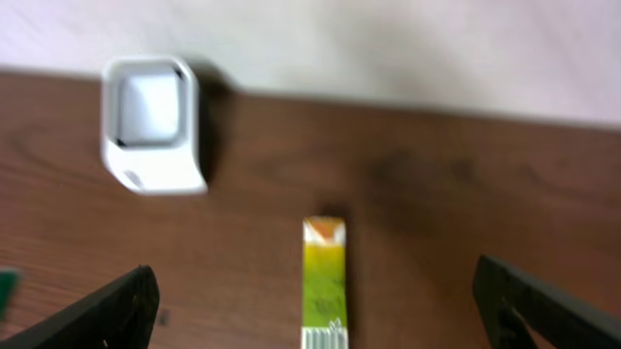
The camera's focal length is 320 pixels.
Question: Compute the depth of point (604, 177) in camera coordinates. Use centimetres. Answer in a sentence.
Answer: Point (604, 177) is at a depth of 35.2 centimeters.

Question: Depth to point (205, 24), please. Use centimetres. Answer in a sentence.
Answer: Looking through the camera, point (205, 24) is about 32.0 centimeters away.

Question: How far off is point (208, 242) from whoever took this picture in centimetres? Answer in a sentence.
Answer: The z-distance from the camera to point (208, 242) is 32.7 centimeters.

